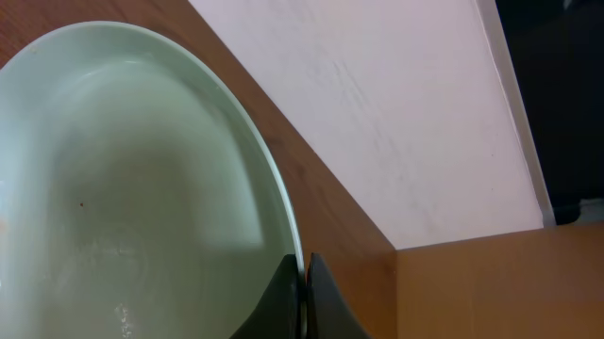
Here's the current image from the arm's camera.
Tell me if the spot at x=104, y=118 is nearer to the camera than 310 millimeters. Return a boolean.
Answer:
true
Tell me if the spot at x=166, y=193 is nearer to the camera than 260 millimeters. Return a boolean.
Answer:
true
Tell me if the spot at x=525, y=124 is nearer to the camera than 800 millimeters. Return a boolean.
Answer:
true
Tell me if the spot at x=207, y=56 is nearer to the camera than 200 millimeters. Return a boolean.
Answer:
false
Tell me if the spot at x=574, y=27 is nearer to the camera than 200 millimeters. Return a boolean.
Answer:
false
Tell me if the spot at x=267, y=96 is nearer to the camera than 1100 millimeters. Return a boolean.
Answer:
true
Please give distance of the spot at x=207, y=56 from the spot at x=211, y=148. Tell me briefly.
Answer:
411 millimeters
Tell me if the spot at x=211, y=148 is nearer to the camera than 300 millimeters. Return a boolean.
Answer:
true
